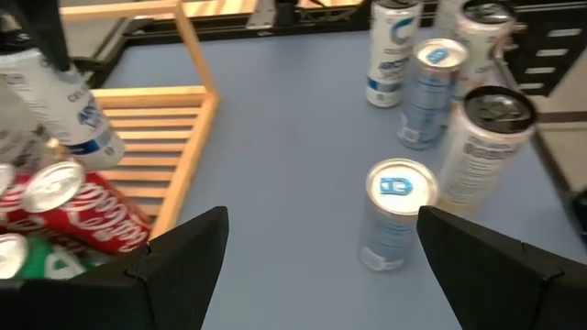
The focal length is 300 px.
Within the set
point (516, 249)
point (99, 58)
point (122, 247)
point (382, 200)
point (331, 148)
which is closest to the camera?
point (516, 249)

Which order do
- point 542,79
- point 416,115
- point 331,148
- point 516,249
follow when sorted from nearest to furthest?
point 516,249 → point 416,115 → point 331,148 → point 542,79

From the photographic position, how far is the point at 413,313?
0.289 m

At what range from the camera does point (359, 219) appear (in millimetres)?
356

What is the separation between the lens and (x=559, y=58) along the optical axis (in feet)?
2.111

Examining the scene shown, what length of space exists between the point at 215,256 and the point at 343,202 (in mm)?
292

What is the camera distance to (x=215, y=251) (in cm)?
9.2

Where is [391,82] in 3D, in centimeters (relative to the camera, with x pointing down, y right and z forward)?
(-12.1, 13.4, 41.8)

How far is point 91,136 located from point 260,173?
7.89 inches

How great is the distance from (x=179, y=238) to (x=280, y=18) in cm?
63.0

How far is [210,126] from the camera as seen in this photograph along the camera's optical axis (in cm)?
47.7

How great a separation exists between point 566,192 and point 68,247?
0.575m

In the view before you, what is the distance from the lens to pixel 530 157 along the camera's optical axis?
14.91 inches

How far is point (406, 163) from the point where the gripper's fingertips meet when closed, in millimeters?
151

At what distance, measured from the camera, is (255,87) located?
52.3 centimetres

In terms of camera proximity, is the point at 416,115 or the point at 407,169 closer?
the point at 407,169

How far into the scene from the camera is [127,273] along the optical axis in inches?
2.36

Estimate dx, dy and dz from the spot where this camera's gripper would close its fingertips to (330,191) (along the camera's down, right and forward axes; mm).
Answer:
(11, 34, 273)

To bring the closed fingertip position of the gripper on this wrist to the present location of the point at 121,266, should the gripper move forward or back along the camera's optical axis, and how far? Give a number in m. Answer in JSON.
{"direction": "back", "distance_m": 0.046}

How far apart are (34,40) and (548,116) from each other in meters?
1.840

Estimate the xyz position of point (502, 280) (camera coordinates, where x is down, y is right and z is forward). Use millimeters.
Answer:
(26, 48, 68)

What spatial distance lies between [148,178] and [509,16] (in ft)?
1.579

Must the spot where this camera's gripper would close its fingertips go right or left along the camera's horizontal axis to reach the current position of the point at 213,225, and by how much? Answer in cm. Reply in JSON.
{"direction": "left", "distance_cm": 3.5}

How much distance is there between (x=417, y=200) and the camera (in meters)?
0.220

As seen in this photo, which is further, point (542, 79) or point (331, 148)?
point (542, 79)

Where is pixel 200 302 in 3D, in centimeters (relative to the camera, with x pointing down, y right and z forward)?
(3.8, -2.7, 8.3)
